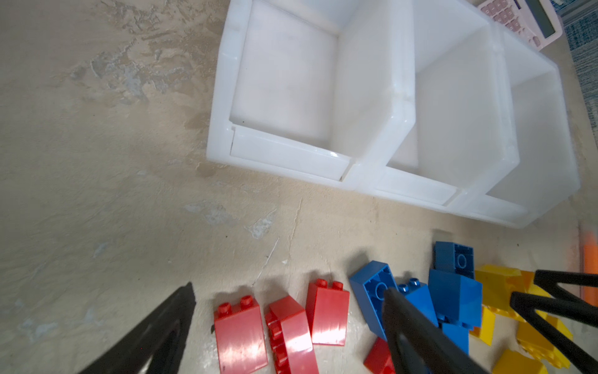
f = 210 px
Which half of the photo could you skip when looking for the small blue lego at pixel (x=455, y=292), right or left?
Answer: Left.
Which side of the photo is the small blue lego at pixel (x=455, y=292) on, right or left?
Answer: Right.
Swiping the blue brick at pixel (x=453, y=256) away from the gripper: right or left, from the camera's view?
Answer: Right.
